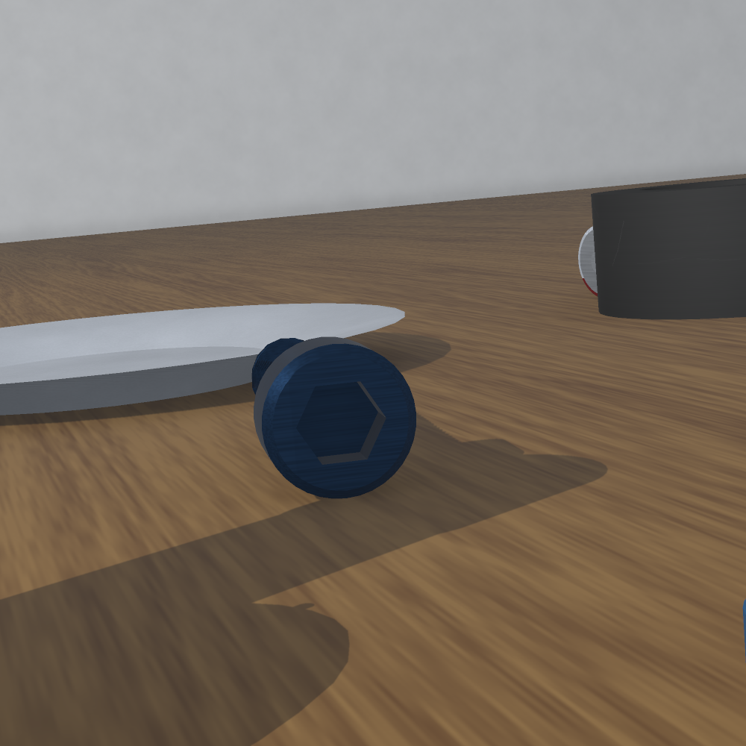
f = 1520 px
Comparing the surface at [187, 424] and the bolt at [332, 415], the smaller distance from the camera belongs to the bolt at [332, 415].
The surface at [283, 663] has a depth from the camera of 0.2 metres.
The depth of the surface at [298, 479] is 0.3 metres.
From the lens, the surface at [628, 183] is about 3.1 metres away.
